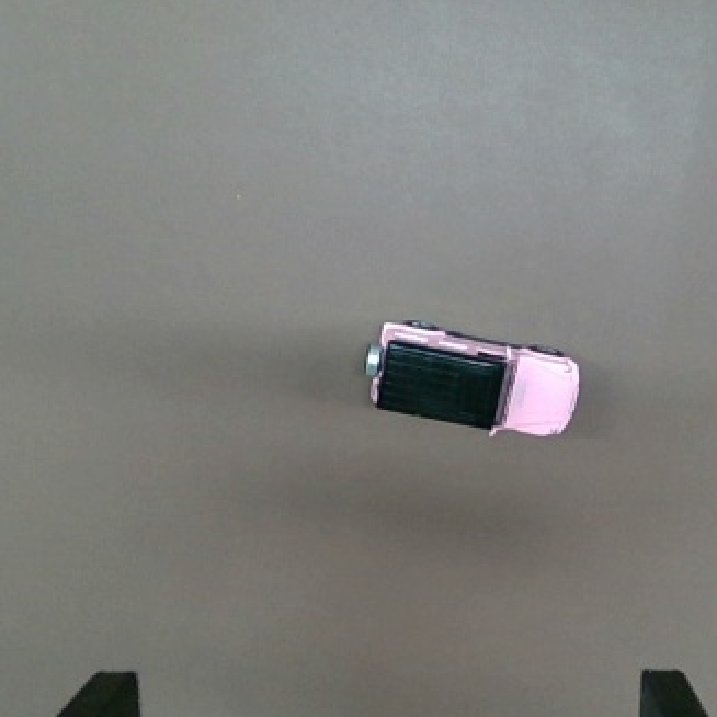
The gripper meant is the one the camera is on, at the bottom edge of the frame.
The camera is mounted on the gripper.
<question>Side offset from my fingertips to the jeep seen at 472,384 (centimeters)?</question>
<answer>right 2.6cm</answer>
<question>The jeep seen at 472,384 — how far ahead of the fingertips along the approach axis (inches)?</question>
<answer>13.3in</answer>
